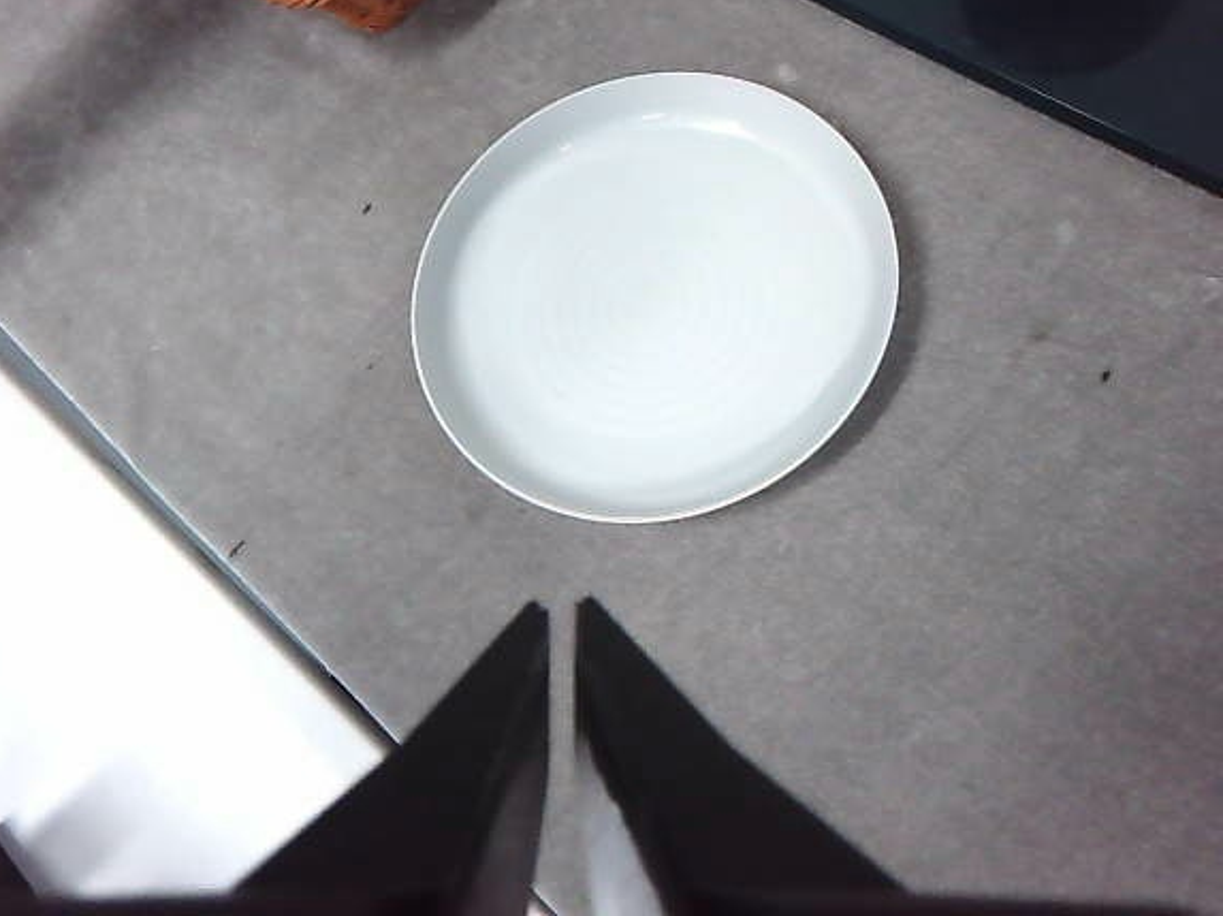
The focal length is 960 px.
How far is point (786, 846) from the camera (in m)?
0.071
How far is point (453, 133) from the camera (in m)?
0.431
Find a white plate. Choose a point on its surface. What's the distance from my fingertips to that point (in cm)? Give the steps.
Where the fingertips would meet: pixel (564, 632), depth: about 12.3 cm
White plate: pixel (656, 291), depth: about 37.6 cm
Forward = object depth - fingertip depth = 37.6 - 12.3 = 25.3 cm
Right of the fingertips: about 3.8 cm
Down from the fingertips: about -7.2 cm
Distance = sqrt(forward^2 + right^2 + down^2) = sqrt(25.3^2 + 3.8^2 + (-7.2)^2) = 26.6 cm
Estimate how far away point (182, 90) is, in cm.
48.5
